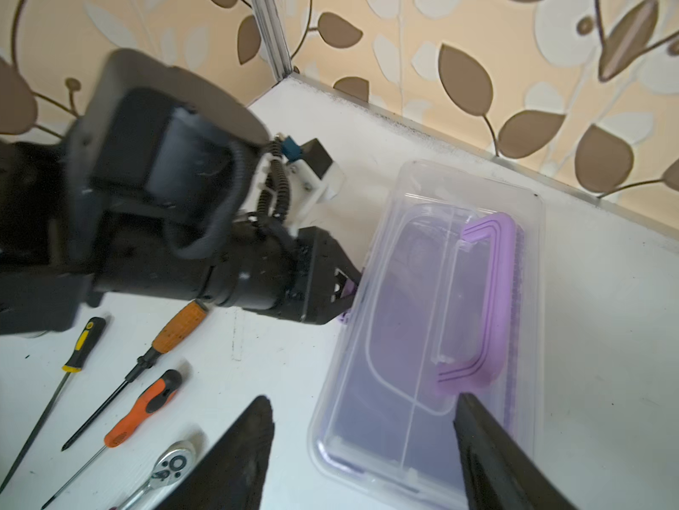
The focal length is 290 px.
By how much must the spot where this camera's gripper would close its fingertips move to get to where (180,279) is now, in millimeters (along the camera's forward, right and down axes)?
(77, -98, -36)

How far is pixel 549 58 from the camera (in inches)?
13.15

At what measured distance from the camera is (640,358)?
0.933ft

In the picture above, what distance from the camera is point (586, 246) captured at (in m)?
0.353

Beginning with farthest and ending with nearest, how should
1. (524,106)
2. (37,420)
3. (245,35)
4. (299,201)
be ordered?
1. (245,35)
2. (524,106)
3. (37,420)
4. (299,201)

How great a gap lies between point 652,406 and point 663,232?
0.766ft

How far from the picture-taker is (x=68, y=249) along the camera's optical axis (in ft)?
0.436

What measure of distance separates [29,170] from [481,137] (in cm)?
52.9

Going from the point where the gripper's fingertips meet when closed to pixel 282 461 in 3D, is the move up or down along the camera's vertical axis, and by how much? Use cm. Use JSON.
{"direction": "down", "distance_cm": 14.6}

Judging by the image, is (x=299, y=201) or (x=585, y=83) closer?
(x=299, y=201)

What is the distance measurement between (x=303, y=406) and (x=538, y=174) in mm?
470

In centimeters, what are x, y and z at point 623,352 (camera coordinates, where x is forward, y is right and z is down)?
(29.0, 31.4, 10.0)

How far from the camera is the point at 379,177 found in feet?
1.510

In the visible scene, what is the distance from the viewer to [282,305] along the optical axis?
0.728ft

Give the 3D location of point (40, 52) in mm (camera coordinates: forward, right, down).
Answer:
(417, -400, -255)

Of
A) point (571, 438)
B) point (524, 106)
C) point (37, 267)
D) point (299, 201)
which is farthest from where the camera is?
point (524, 106)

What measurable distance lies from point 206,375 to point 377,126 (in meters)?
0.454

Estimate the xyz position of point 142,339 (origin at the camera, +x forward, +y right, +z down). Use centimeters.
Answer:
(38.4, -24.5, 9.9)

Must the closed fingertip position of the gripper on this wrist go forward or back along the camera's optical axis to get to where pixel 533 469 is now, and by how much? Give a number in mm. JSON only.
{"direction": "back", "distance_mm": 33}

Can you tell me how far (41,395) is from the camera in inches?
14.50

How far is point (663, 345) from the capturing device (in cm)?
28.6

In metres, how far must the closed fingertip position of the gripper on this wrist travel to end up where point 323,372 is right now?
0.249

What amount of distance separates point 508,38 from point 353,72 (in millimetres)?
294

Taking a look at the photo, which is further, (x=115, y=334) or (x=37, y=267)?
(x=115, y=334)

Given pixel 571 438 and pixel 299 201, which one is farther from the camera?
pixel 571 438

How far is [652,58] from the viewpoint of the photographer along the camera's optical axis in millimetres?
274

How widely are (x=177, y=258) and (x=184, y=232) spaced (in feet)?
0.065
